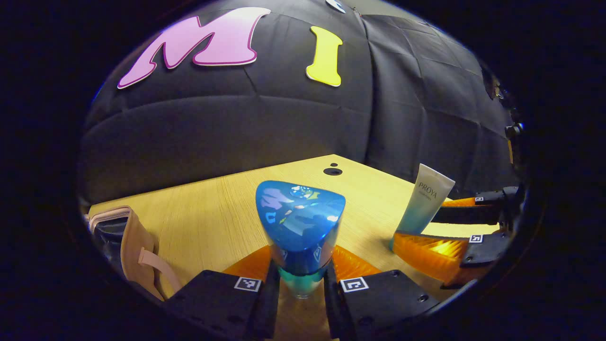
Of the blue bottle at (299, 227) and the point at (255, 239), which sits deeper in the scene?
point at (255, 239)
How far is the blue bottle at (299, 227) from the point at (227, 87) in cm? Digits only.
36.0
In this picture, how far from the camera is the point at (358, 271) in cm? Digits only.
7.9
